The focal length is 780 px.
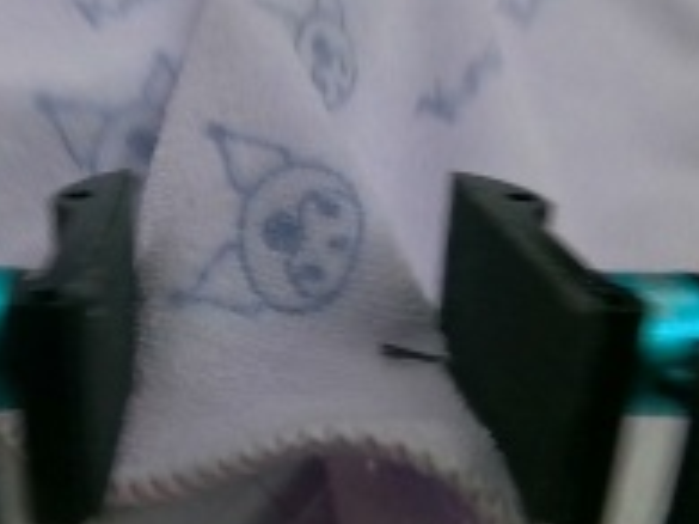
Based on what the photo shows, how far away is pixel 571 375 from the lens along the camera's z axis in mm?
78

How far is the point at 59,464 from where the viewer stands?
71mm

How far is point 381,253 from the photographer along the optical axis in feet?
0.353

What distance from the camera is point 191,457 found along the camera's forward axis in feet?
0.286

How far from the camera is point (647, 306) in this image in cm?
7.7

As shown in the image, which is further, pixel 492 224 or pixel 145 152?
pixel 145 152

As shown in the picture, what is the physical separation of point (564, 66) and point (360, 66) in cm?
6.0

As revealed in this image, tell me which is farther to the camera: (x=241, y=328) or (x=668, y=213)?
(x=668, y=213)

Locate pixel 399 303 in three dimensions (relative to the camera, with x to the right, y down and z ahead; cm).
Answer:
(0.6, 0.5, 10.7)

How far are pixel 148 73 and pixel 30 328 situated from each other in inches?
2.67

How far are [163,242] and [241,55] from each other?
37 millimetres

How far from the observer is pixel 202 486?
0.087m

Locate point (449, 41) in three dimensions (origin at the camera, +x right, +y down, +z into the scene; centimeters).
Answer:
(2.0, -4.6, 16.5)

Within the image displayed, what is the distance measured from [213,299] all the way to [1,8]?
67 mm

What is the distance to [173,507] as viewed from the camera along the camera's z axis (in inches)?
3.41

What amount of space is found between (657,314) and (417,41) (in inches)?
3.73

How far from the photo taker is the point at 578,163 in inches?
6.64

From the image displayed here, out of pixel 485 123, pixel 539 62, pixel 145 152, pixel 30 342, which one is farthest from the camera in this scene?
pixel 539 62

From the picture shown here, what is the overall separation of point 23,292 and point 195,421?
0.028m

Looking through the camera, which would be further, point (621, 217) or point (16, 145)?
point (621, 217)

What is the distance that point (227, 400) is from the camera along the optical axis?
93 millimetres

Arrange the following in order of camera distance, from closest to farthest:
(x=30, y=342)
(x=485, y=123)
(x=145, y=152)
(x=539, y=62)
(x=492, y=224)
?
(x=30, y=342)
(x=492, y=224)
(x=145, y=152)
(x=485, y=123)
(x=539, y=62)

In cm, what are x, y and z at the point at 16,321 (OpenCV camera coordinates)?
(-3.1, 0.6, 6.9)
